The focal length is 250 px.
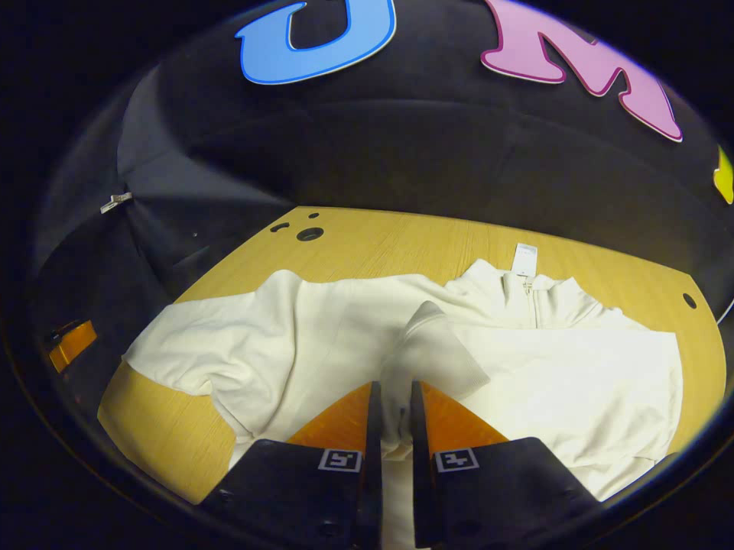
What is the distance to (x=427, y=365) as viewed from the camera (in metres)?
0.150

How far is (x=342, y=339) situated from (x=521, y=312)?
215mm

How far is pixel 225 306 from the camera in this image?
333mm

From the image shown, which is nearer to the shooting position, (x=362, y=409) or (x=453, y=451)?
(x=453, y=451)

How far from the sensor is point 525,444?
0.175ft

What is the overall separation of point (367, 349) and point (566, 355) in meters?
0.214

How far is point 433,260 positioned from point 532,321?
0.186 m

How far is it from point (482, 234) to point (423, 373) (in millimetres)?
369

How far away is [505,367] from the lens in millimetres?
187

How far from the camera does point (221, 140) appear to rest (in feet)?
1.376

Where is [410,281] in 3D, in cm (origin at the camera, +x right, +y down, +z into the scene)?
(5.6, 1.0, 31.8)

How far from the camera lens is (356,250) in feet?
1.377

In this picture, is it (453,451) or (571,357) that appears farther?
(571,357)

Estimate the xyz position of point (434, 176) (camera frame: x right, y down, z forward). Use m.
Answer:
(0.116, -0.200, 0.394)

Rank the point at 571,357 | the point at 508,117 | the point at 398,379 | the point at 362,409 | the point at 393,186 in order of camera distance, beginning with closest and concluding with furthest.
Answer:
the point at 362,409
the point at 398,379
the point at 571,357
the point at 508,117
the point at 393,186

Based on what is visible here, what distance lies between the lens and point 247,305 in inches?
12.90

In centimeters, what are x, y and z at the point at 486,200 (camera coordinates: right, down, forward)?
(21.9, -16.0, 39.9)

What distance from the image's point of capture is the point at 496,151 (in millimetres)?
304

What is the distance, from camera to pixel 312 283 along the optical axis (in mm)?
348

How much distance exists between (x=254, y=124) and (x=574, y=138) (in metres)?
0.580

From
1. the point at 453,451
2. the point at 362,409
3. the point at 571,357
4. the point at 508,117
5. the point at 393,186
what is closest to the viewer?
the point at 453,451

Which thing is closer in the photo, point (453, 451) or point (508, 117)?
point (453, 451)

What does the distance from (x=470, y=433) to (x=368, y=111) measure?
0.446 m
